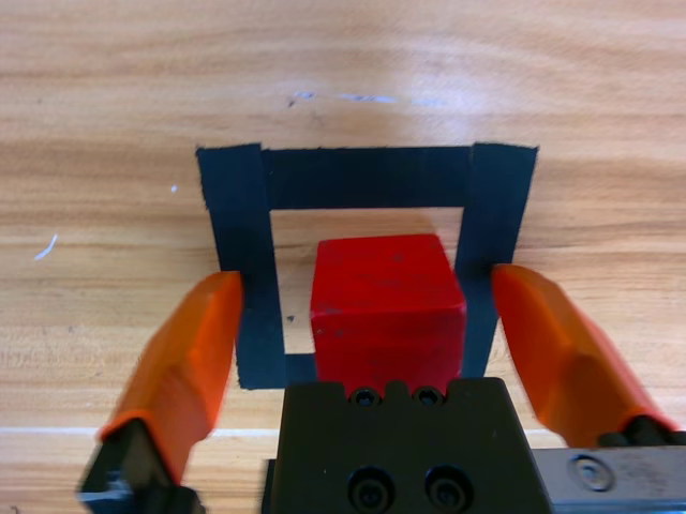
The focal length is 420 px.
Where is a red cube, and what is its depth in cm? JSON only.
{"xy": [386, 303], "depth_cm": 10.7}
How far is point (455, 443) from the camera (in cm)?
6.0
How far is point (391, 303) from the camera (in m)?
0.107
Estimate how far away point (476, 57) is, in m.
0.113
